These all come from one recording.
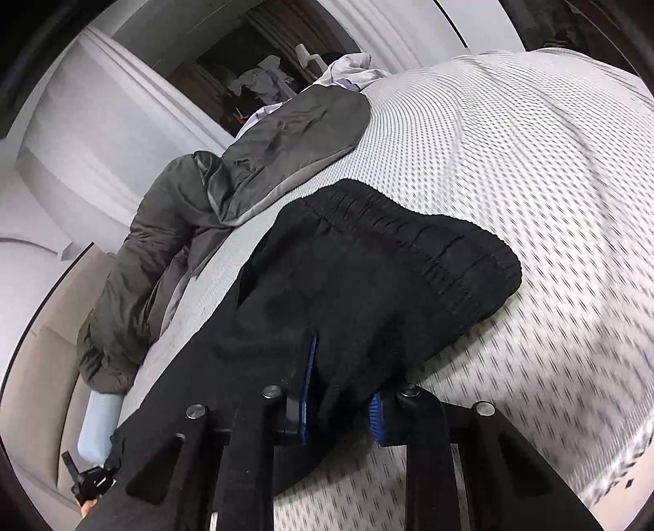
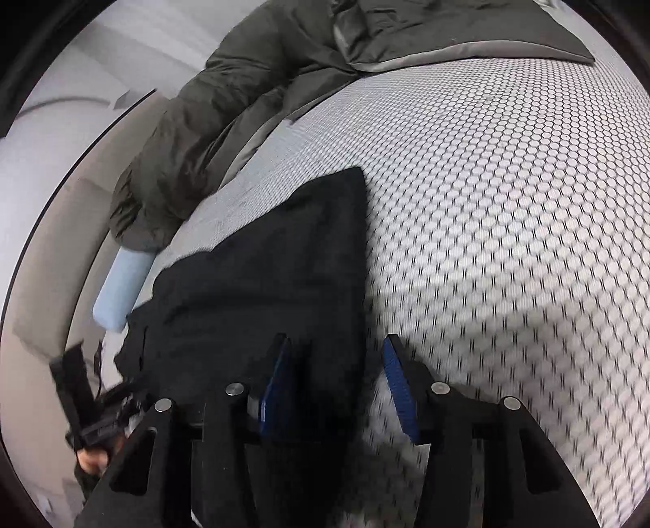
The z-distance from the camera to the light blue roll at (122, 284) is 646mm.
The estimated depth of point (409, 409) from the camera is 71mm.
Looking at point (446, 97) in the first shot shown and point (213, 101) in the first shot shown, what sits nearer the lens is point (446, 97) in the first shot shown.
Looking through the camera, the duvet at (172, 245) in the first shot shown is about 745mm away.
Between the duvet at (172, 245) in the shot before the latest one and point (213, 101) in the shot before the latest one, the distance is 2634mm.
